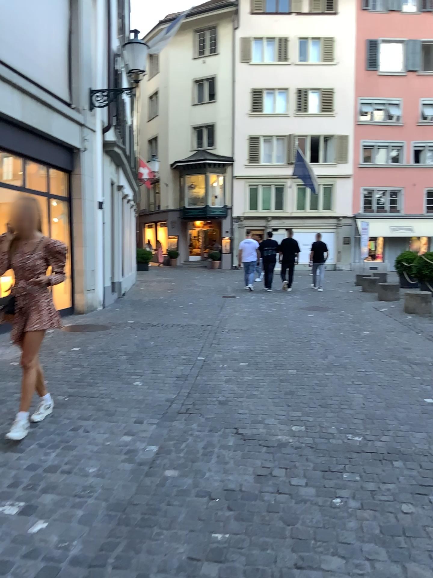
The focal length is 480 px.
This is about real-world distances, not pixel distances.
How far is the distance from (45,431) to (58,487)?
841 millimetres

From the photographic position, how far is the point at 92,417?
145 inches

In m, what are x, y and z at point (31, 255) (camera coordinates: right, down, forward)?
(-1.33, -0.20, 3.46)

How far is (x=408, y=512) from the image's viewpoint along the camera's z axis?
7.73 ft

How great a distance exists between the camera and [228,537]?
86.2 inches

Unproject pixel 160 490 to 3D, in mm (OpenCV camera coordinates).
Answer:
(-305, 1140, 2633)

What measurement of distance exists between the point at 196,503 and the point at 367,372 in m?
2.85

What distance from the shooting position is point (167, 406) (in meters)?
3.97

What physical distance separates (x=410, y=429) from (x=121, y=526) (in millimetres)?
2161

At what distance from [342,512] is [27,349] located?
7.69 feet

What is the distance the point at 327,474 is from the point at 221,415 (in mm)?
1165

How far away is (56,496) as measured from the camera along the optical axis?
2557 mm

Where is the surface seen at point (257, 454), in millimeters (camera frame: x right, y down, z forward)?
(266, 1095, 3062)

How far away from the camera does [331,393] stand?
424cm

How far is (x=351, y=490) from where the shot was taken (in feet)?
8.46

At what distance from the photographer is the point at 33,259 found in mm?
3465

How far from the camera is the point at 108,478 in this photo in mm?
2756
